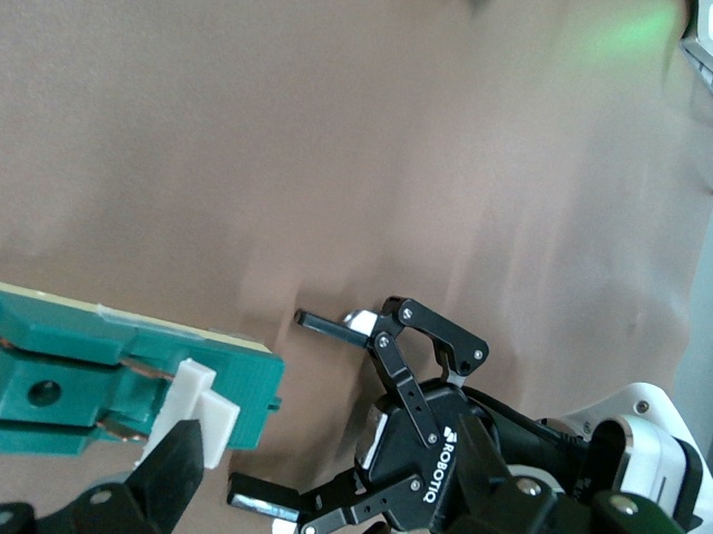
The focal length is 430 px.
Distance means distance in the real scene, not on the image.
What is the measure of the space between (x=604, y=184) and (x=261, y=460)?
0.366m

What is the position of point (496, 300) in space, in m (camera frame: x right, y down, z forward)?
(0.105, 0.025, 0.329)

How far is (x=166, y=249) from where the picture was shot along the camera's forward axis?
192 mm

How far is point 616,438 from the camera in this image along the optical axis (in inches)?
8.16

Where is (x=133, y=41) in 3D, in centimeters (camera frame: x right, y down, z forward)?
(-9.2, -9.2, 17.3)

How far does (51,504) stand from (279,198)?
0.547ft

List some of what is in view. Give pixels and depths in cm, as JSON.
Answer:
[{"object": "lever", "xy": [195, 405], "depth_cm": 14.8}]

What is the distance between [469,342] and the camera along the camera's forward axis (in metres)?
0.236

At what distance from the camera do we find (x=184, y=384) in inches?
5.86

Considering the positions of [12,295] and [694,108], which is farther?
[694,108]

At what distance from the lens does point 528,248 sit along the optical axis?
34.1 cm

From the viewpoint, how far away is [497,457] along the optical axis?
0.118 metres

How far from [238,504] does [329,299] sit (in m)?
0.113

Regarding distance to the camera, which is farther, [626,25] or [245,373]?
[626,25]

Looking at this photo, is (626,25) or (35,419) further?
(626,25)

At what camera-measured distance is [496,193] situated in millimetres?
310

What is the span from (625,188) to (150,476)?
1.484 ft

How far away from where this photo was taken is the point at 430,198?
276mm
